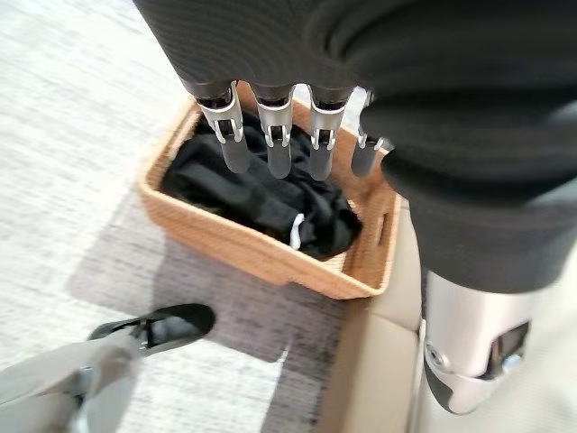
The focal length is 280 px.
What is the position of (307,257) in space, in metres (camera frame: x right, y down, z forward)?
(0.015, 0.035, 0.395)

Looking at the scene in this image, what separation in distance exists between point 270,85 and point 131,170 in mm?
601

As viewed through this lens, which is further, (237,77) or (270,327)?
(270,327)

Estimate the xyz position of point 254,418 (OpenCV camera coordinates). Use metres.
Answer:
(-0.078, 0.340, 0.516)

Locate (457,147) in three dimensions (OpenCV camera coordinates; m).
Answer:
(0.028, -0.015, 0.049)

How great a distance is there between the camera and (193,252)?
56.5 centimetres

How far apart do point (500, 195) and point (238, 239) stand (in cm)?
37.3

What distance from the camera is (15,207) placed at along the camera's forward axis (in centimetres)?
48.5

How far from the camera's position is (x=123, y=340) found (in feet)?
1.273

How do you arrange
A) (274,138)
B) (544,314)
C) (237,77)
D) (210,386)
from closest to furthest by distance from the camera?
(237,77) < (274,138) < (544,314) < (210,386)

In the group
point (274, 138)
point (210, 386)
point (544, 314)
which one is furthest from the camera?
point (210, 386)

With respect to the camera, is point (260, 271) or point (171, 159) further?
point (260, 271)

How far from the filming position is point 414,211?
62mm

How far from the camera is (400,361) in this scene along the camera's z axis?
15.52 inches

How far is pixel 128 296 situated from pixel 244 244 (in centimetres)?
26.1

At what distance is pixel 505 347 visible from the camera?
66mm

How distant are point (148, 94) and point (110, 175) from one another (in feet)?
0.739

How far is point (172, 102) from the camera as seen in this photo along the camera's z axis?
66.2cm

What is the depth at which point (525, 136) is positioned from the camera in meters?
0.043

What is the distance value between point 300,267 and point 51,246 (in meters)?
0.439

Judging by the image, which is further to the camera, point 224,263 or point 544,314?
point 224,263

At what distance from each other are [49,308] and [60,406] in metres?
0.367

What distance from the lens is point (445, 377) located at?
3.09 inches
